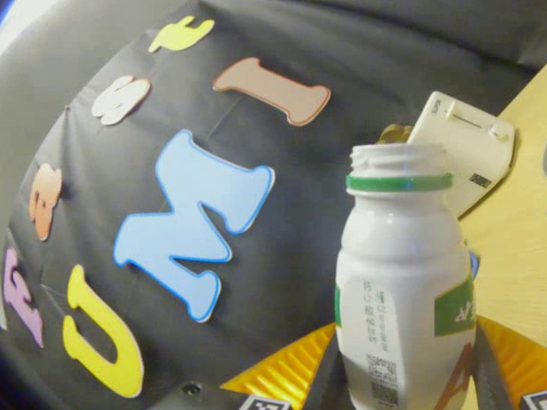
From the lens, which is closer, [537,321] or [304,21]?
[537,321]

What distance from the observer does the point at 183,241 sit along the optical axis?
0.635 metres

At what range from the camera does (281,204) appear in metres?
0.613

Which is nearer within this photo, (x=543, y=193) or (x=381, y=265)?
(x=381, y=265)

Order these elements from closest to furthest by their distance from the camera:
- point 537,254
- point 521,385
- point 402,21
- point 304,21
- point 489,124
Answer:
point 521,385
point 537,254
point 489,124
point 402,21
point 304,21

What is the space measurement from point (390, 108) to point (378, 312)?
2.161 ft

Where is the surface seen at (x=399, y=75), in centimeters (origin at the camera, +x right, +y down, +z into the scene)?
(28.4, -36.6, 63.2)

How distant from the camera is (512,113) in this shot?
436mm

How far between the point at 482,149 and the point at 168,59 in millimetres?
931

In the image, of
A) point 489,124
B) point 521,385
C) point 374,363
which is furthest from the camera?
point 489,124

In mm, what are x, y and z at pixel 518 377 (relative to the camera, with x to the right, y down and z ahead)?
(71, 70, 60)

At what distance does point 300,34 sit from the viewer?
73.2 centimetres

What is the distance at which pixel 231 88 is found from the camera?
0.739 m

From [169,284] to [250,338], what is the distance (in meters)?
0.213

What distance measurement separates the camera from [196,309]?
23.38 inches

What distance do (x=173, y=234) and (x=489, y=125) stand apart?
0.646 metres

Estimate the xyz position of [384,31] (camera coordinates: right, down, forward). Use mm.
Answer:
(233, -497, 608)

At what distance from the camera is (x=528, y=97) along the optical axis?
37.1 centimetres

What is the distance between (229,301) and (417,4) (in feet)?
2.728

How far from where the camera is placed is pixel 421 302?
8.4cm

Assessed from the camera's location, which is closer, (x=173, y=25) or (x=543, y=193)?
(x=543, y=193)

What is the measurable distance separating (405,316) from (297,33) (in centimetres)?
87.5

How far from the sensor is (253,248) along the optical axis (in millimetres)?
601
